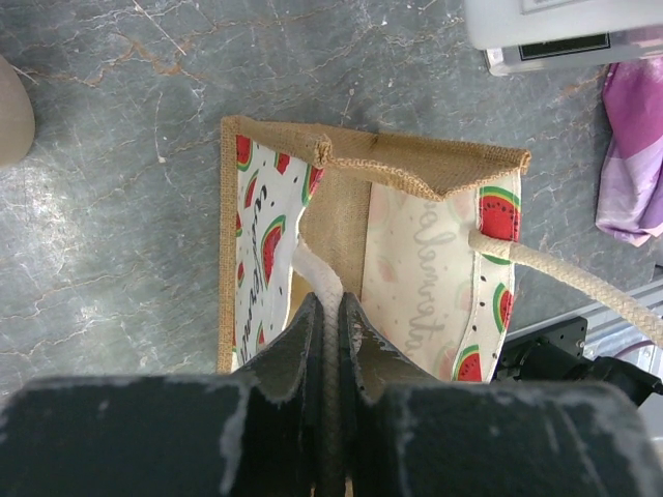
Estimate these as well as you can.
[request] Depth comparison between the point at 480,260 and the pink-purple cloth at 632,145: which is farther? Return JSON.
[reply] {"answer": "pink-purple cloth at 632,145"}
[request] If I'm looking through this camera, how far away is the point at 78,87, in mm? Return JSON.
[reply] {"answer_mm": 249}
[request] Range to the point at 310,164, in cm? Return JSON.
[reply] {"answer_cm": 16.4}
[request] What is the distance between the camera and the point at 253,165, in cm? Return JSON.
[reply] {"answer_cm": 24.0}
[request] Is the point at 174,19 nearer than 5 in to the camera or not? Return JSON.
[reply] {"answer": false}
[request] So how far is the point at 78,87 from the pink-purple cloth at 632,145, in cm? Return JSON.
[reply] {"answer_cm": 50.5}
